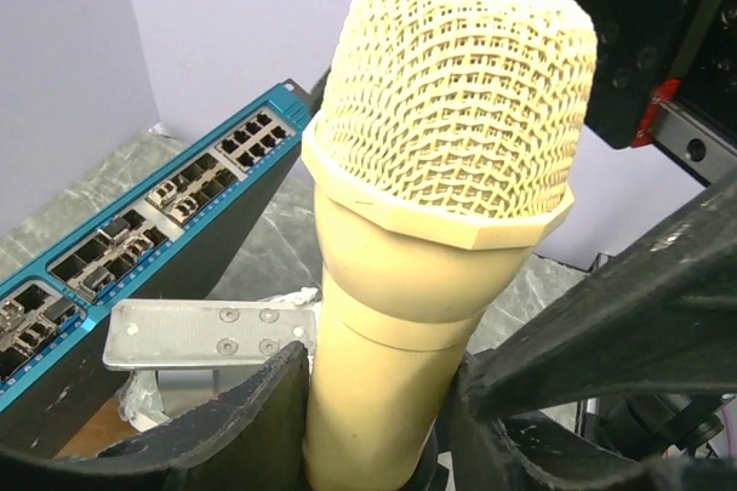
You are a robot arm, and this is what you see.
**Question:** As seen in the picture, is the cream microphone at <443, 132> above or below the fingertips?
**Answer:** above

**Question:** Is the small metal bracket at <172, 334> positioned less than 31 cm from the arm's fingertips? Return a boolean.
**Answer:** true

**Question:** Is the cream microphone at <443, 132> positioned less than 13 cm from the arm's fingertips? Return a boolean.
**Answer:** true

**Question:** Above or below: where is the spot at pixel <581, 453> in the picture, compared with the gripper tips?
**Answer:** below

